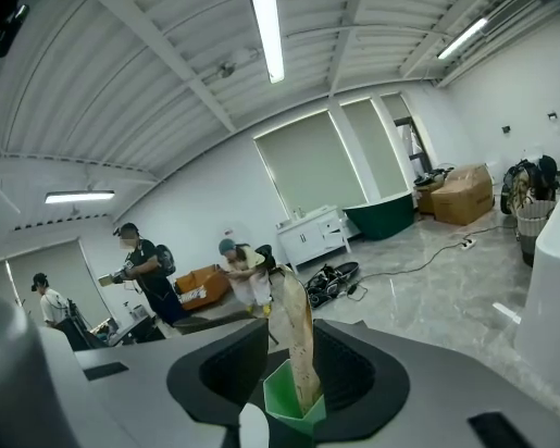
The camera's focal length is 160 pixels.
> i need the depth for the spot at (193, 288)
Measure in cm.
The spot at (193, 288) sits about 295.0 cm away.
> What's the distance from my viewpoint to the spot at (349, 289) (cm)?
151.0 cm, roughly.
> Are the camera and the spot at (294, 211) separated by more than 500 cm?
No
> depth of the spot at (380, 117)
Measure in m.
About 2.731 m.
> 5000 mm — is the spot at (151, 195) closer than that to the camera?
Yes
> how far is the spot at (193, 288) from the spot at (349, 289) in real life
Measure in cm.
The distance is about 291.4 cm.
